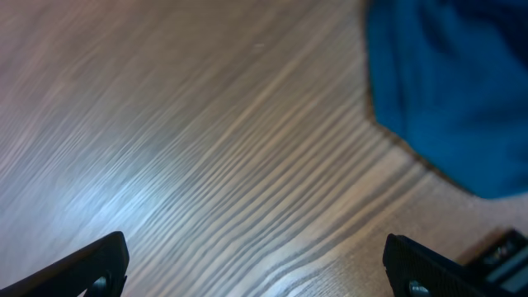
To aim directly at the blue cloth near (448, 45), the end effector must shift, in its own camera frame, up.
Only counting the approach direction, the blue cloth near (448, 45) is forward of the fingertip plane by 12.9 centimetres.
To grasp the blue cloth near (448, 45), the jaws have to slide right.
